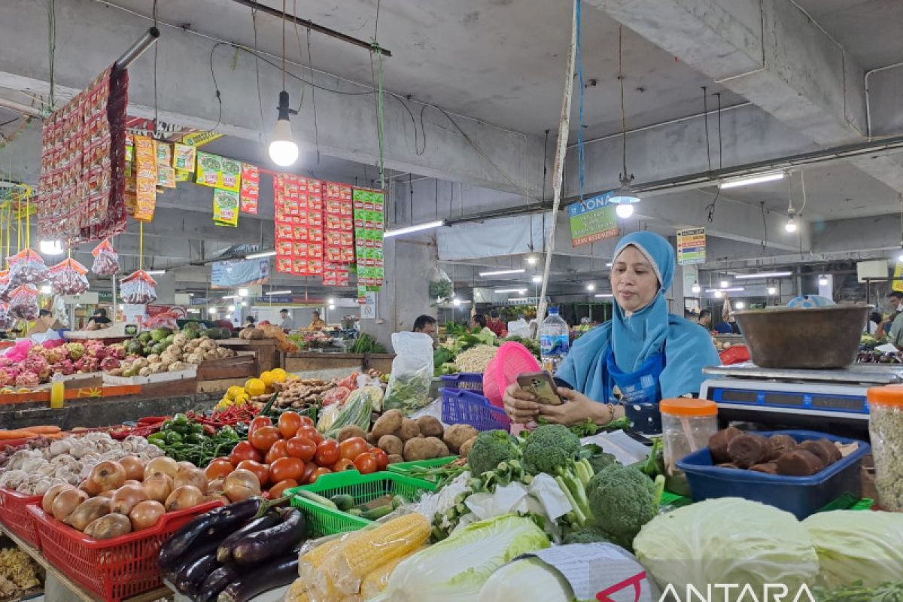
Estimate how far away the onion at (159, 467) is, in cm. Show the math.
Edge pixels: (145, 467), (179, 466)
Real size ≈ 17.2 cm
Apparent size = √((179 − 145)² + (467 − 466)²) = 34 px
Focal length ≈ 560 px
Depth = focal length × real size ÷ apparent size = 560 × 17.2 ÷ 34 = 283.3 cm
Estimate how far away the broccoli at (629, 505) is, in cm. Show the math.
Edge pixels: (643, 472), (597, 528)
Real size ≈ 14.7 cm
Apparent size = √((643 − 597)² + (528 − 472)²) = 72 px
Depth = focal length × real size ÷ apparent size = 560 × 14.7 ÷ 72 = 114.3 cm
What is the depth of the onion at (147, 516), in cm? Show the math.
Edge pixels: (130, 519), (164, 507)
Real size ≈ 15.3 cm
Apparent size = √((164 − 130)² + (519 − 507)²) = 36 px
Depth = focal length × real size ÷ apparent size = 560 × 15.3 ÷ 36 = 238.0 cm
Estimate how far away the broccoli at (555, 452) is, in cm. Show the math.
Edge pixels: (522, 448), (581, 448)
Real size ≈ 15.2 cm
Apparent size = 581 − 522 = 59 px
Depth = focal length × real size ÷ apparent size = 560 × 15.2 ÷ 59 = 144.3 cm
